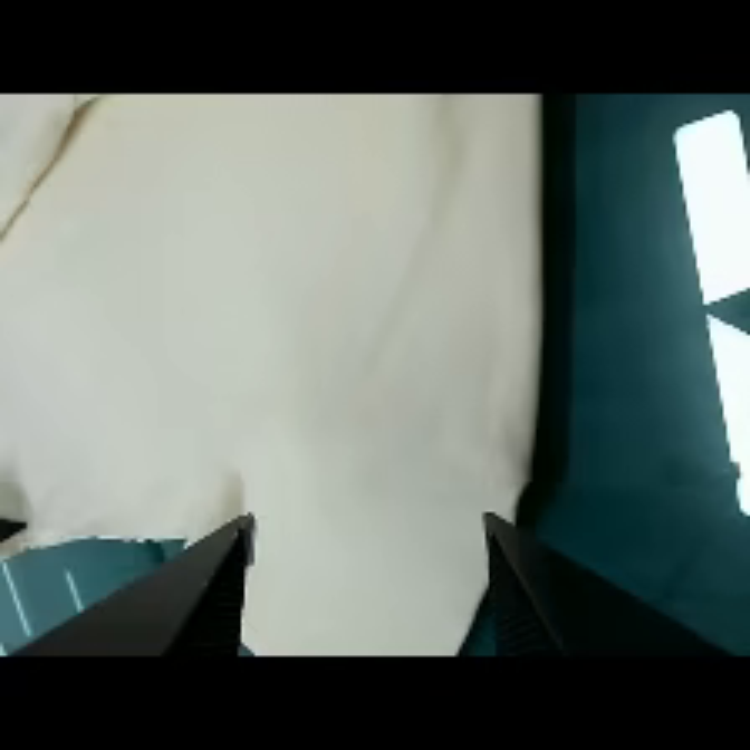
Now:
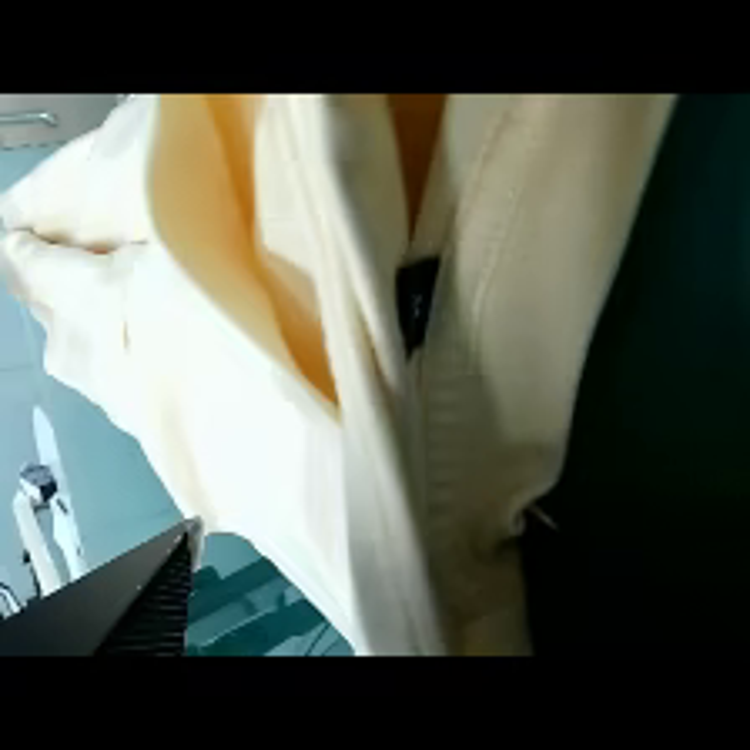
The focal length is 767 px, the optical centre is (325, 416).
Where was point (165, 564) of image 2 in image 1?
on the gripper
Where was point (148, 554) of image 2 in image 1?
on the gripper
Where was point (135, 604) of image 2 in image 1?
on the gripper
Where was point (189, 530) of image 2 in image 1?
on the gripper
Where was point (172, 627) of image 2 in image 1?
on the gripper
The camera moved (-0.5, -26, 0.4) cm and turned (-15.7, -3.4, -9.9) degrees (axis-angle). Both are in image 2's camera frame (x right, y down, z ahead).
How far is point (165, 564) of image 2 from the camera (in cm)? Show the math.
Same point in image 1: it moves with the camera, so can't triangulate
Depth by eye ≈ 14.2 cm
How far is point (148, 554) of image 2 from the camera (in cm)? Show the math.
Same point in image 1: it moves with the camera, so can't triangulate
Depth by eye ≈ 14.6 cm
